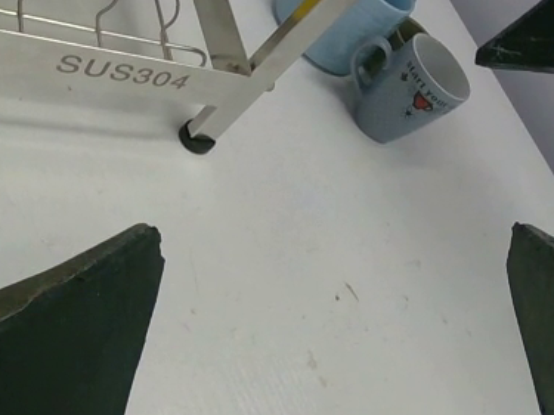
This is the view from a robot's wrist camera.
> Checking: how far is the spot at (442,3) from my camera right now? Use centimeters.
80.1 cm
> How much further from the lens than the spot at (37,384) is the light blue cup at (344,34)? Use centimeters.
38.7 cm
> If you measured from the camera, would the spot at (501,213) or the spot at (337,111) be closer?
the spot at (337,111)
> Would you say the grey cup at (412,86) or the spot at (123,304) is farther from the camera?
the grey cup at (412,86)
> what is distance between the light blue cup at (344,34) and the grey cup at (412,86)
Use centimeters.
7.9 cm
